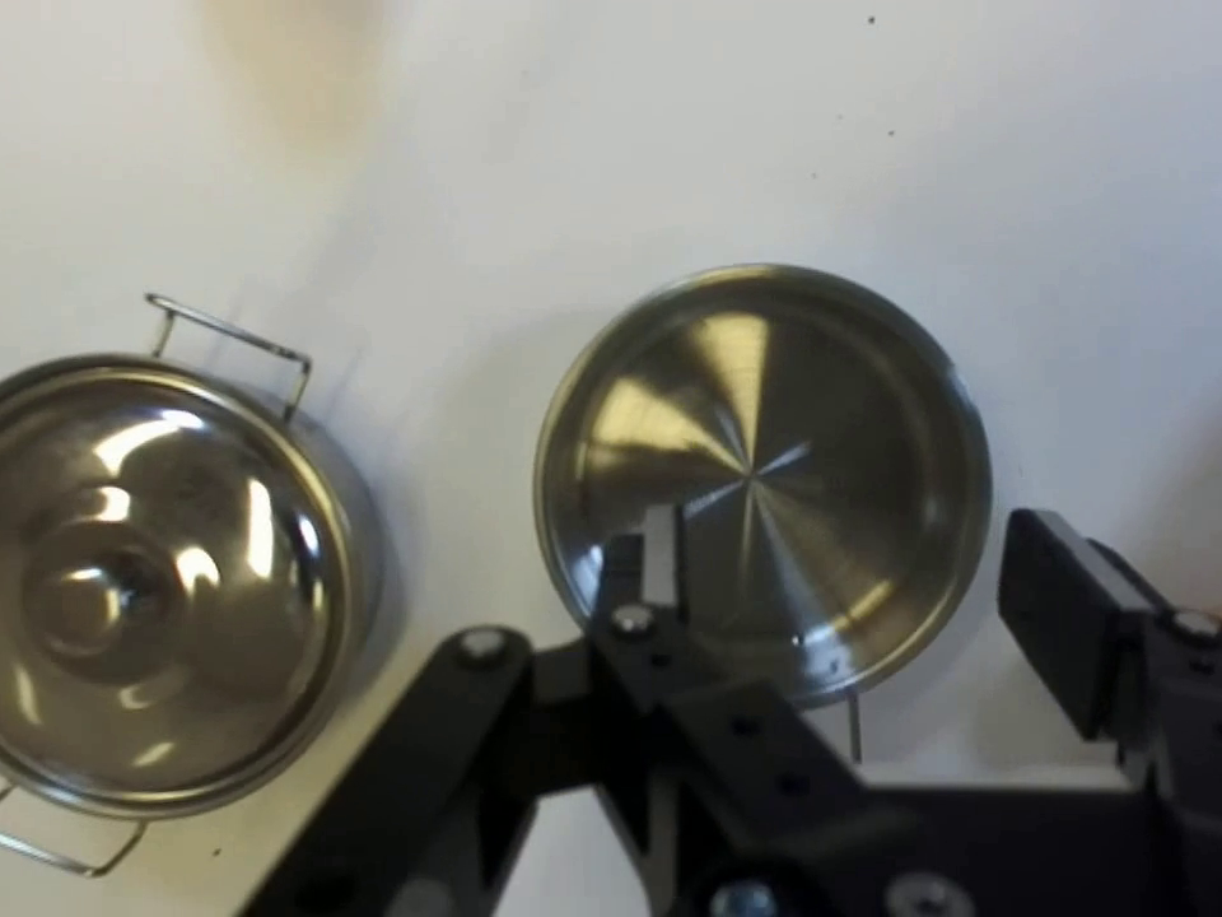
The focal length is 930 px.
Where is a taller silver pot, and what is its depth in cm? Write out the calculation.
Pixel: (138, 552)
Endpoints: (18, 375), (250, 791)
Span in pixels = sqrt((250 - 18)^2 + (791 - 375)^2) = 476 px
Actual span: about 10.4 cm
Depth = focal length * actual span / span in pixels = 930 * 10.4 / 476 = 20.3 cm
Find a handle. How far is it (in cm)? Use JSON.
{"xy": [177, 310], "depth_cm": 23.1}
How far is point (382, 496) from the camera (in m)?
0.236
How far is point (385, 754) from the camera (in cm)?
9.7
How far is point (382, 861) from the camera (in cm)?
8.4
